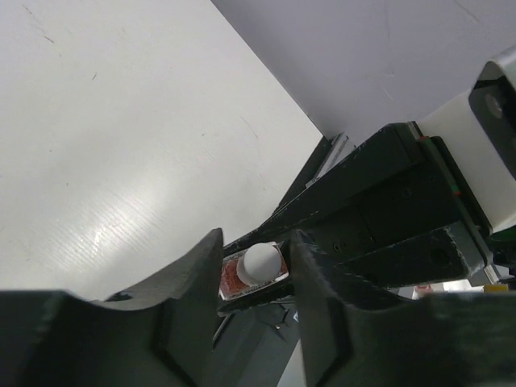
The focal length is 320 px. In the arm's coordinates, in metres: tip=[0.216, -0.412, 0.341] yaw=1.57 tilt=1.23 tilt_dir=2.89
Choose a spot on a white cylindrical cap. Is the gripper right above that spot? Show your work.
White cylindrical cap: at (259, 266)
Where the gripper would land: (119, 266)
Offset right in the picture ≈ -0.006 m, after correcting for the viewing angle (in raw pixels, the point is right of the landing spot)
Offset up in the picture ≈ -0.015 m
Picture right, in the arm's axes = (cos(yaw), sin(yaw)) = (cos(1.57), sin(1.57)) = (0.001, 1.000)
Picture up, in the arm's axes = (-sin(yaw), cos(yaw)) = (-1.000, 0.001)
Move = offset right × picture right + offset up × picture up = -0.006 × (0.001, 1.000) + (-0.015) × (-1.000, 0.001) = (0.015, -0.006) m
New position = tip + move = (0.216, -0.412) + (0.015, -0.006) = (0.231, -0.418) m
Length of the move = √(0.015² + (-0.006)²) = 0.016 m
Lined up (within 0.02 m)? 0.016 < 0.02, so yes
